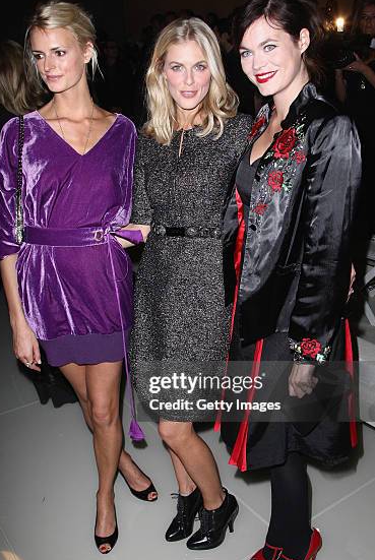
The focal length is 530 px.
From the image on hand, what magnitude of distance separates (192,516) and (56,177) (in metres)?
1.40

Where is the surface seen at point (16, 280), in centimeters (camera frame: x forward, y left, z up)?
(183, 59, 0)

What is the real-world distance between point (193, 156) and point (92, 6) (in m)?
13.8

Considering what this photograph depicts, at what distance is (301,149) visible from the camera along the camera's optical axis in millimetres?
1403

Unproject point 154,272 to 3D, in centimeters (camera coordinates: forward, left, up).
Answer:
(177, 11, 2)

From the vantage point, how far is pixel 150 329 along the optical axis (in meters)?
1.84

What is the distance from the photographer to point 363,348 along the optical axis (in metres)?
2.97

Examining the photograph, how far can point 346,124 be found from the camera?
1337 mm

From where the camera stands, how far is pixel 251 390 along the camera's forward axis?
1.66 metres

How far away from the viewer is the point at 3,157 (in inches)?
69.1

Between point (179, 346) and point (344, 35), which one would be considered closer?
point (179, 346)

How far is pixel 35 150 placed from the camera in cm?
173

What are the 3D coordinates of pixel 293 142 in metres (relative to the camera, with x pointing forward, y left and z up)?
(1.42, -0.28, 0.36)

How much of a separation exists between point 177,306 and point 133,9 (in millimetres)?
14589

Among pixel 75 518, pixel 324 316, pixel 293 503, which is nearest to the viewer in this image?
pixel 324 316

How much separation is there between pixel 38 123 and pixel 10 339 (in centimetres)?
241

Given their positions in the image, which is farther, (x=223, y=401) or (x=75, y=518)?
(x=75, y=518)

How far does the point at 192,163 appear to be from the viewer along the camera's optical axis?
169 centimetres

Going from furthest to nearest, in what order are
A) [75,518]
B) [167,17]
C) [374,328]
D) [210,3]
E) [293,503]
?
1. [210,3]
2. [167,17]
3. [374,328]
4. [75,518]
5. [293,503]

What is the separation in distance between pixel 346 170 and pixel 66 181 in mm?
878

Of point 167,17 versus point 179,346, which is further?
point 167,17

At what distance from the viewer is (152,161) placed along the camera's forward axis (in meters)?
1.78

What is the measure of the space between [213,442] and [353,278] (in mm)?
1311
